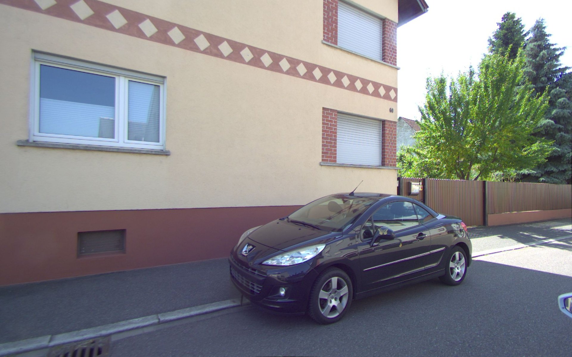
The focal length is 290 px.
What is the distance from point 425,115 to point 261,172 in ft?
37.0

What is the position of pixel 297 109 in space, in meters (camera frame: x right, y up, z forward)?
(0.22, 1.56, 6.68)

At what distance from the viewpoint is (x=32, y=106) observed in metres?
4.30

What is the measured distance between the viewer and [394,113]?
27.9 ft

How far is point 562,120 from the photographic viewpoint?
1528 centimetres

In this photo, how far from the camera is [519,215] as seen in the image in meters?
12.7

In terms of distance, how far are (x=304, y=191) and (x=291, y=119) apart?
5.27ft

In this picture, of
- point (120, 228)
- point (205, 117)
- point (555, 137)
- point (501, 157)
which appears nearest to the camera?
point (120, 228)

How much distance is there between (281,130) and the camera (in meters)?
6.43

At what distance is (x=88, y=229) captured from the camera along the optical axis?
4.66 meters

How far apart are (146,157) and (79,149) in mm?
929

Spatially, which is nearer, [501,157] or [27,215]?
[27,215]

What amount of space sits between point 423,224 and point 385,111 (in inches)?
192

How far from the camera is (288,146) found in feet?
21.5

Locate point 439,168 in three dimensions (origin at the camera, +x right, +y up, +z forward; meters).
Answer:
(6.64, 0.50, 12.83)

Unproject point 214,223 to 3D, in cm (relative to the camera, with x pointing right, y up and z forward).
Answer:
(-142, -80, 559)

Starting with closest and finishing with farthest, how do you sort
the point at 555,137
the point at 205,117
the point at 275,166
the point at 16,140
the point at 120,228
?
the point at 16,140 < the point at 120,228 < the point at 205,117 < the point at 275,166 < the point at 555,137

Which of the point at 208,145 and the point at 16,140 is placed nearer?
the point at 16,140

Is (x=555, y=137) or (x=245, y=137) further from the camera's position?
(x=555, y=137)

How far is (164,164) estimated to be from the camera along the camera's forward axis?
5167mm

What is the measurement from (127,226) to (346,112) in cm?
566

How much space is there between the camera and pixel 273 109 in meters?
6.32

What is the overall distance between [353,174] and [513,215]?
929 cm
